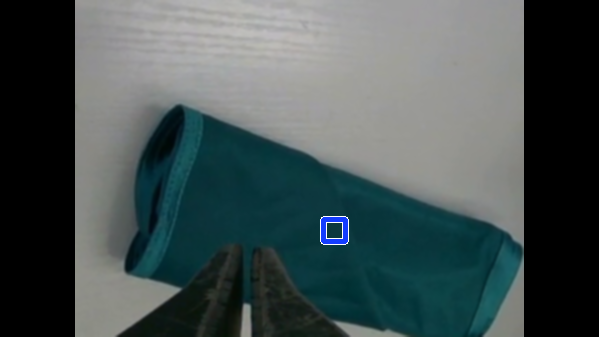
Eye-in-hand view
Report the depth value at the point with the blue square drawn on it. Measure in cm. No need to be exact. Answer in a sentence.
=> From where the picture was taken, the point with the blue square drawn on it is about 29 cm away.
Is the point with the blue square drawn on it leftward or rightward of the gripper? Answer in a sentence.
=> From the hand's current position, the point with the blue square drawn on it is to the right.
